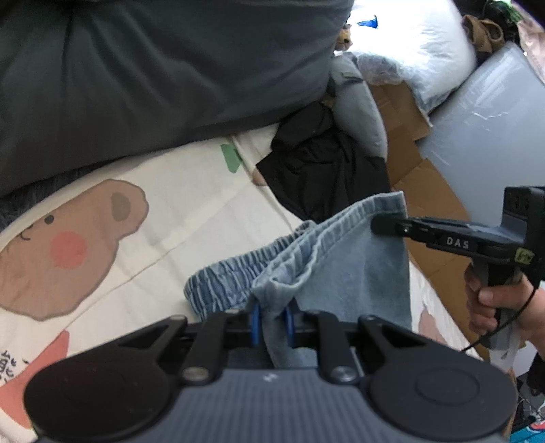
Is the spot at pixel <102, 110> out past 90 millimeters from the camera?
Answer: Yes.
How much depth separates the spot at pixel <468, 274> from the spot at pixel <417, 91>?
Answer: About 293 millimeters.
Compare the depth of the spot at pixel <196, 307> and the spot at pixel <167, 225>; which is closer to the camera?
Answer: The spot at pixel <196, 307>.
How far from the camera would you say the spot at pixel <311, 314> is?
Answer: About 102 millimeters.
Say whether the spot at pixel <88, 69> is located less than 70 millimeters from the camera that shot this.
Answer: No.
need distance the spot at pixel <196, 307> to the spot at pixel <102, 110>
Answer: About 208 millimeters.
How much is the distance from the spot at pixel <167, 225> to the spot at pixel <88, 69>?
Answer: About 188 millimeters.
